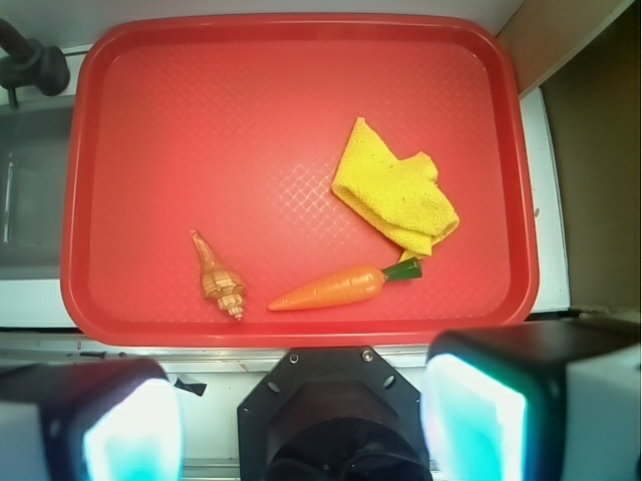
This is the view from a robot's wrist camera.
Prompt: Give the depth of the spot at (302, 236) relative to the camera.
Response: 11.4in

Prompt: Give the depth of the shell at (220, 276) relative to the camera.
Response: 10.4in

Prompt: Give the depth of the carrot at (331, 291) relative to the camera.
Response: 10.6in

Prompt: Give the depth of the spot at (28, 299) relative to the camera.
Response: 11.3in

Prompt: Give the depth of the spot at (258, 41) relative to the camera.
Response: 12.0in

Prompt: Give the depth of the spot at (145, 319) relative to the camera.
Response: 11.1in

